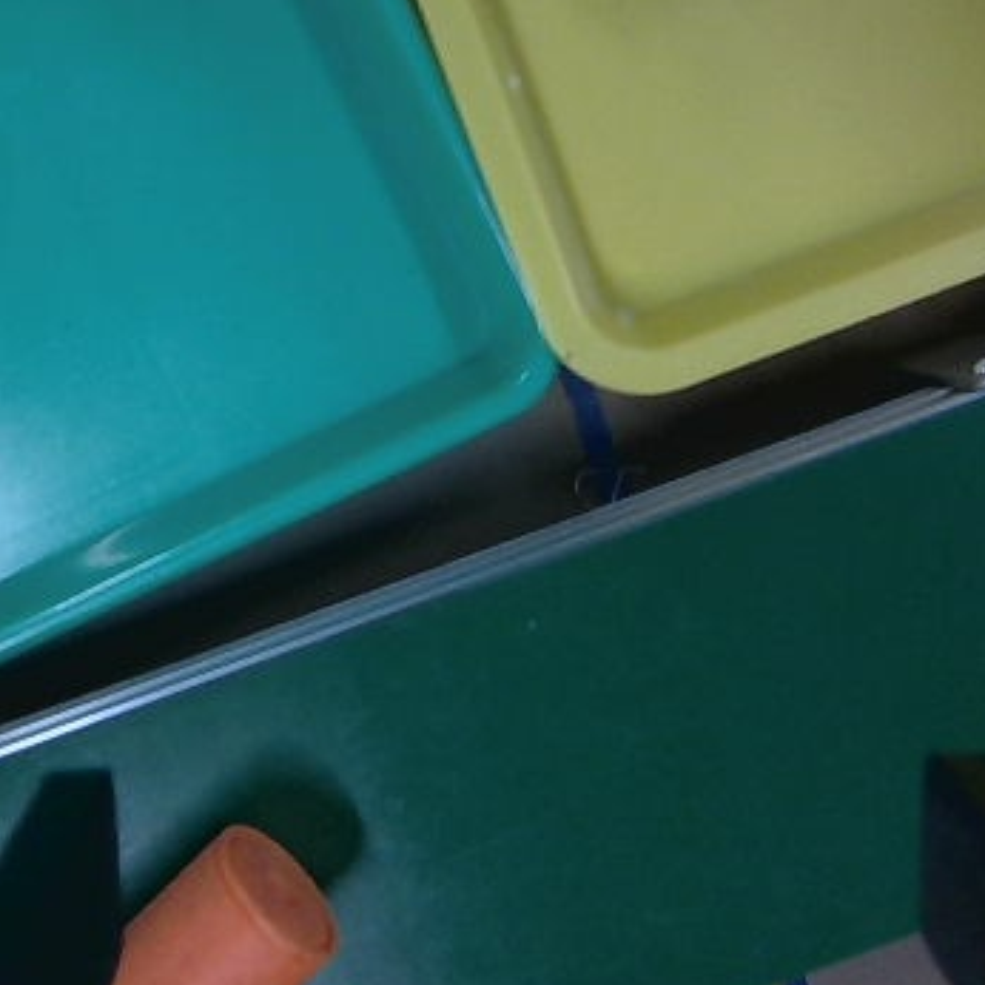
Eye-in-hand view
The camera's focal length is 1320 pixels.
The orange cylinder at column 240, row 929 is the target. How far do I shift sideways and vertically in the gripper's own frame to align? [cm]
6.1 cm left, then 13.0 cm down.
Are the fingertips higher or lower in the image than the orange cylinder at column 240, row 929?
Higher.
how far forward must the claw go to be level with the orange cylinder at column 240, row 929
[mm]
About 194 mm.
